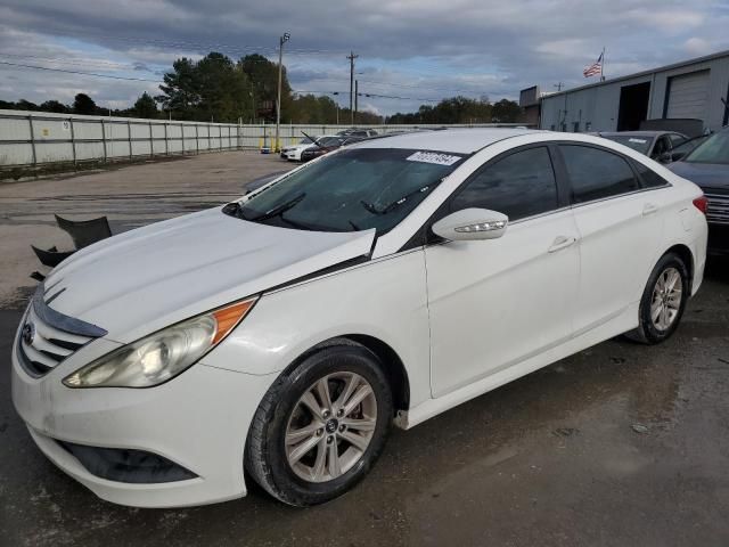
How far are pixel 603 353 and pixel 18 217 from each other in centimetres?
1095

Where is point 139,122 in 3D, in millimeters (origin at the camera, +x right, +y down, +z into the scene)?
(-12753, -8556, 34906)

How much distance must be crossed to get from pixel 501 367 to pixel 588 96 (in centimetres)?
3601

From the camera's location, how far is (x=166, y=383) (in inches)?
88.3

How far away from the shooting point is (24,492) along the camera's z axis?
2791 millimetres

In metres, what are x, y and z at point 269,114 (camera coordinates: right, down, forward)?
(-11.73, -19.60, 75.94)

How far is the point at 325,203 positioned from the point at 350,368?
1155 millimetres

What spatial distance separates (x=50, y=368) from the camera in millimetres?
2410

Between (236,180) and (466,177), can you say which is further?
(236,180)

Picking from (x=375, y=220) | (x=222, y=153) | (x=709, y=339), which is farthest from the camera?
(x=222, y=153)

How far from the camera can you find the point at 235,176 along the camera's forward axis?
23.2m

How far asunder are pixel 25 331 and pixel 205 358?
1064 mm

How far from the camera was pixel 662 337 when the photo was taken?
4.56 metres

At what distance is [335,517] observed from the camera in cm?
263

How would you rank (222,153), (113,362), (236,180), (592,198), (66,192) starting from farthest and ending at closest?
(222,153)
(236,180)
(66,192)
(592,198)
(113,362)

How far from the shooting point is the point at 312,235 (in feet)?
9.84

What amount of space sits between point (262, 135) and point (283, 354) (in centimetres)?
6005

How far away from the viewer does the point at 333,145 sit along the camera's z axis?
28016 millimetres

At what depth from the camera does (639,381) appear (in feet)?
13.3

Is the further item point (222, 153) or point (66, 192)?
point (222, 153)

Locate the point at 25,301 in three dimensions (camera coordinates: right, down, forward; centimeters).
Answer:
(-319, 26, 580)

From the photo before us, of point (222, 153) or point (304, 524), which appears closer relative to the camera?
point (304, 524)

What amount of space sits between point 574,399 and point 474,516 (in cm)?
144
